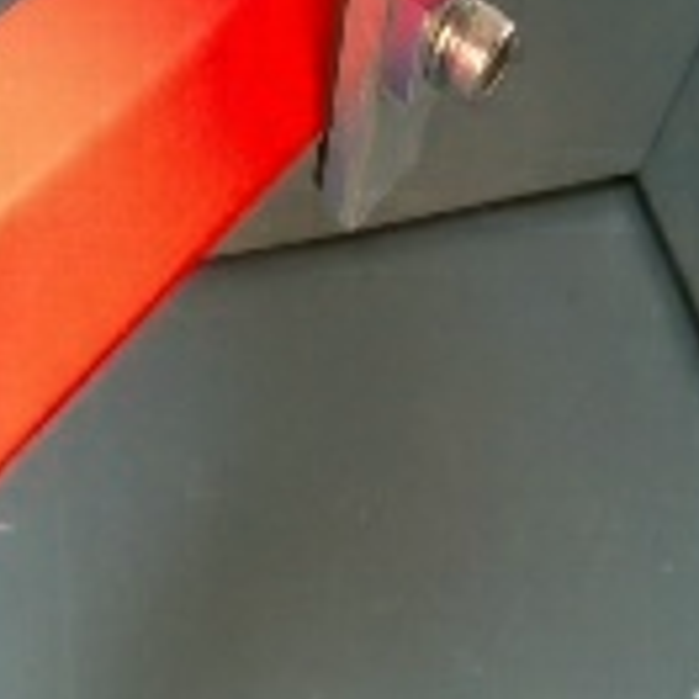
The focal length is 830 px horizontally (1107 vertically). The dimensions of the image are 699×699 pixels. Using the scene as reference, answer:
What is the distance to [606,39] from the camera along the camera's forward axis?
1.148ft

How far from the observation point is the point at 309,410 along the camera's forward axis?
1.036 ft

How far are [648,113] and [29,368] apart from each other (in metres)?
0.32

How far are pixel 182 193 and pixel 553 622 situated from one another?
220 millimetres

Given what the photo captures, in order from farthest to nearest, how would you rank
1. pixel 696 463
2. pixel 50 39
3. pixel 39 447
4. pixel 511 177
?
pixel 511 177, pixel 696 463, pixel 39 447, pixel 50 39

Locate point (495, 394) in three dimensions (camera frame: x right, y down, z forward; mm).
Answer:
(53, 12, 329)

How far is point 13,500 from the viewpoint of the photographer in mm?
286

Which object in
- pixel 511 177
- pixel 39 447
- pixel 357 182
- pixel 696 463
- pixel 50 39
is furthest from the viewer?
pixel 511 177

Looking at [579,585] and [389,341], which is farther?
[389,341]

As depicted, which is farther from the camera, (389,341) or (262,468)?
(389,341)

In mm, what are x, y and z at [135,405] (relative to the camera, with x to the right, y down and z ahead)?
(-80, 16, 306)

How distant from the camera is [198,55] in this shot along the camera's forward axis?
110mm

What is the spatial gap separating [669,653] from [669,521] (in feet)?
0.12

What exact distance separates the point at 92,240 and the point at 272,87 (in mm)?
35

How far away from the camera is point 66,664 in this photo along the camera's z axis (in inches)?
10.55

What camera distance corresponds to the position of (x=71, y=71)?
104 millimetres

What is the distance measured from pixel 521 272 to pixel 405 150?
224 mm

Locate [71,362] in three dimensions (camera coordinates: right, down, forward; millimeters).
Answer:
(-38, 1, 109)

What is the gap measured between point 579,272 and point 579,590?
0.10 meters

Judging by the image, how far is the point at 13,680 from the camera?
0.864ft

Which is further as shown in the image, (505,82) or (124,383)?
(505,82)

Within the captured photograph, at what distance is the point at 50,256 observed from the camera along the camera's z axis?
0.330ft

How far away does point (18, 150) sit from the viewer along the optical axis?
9.7cm
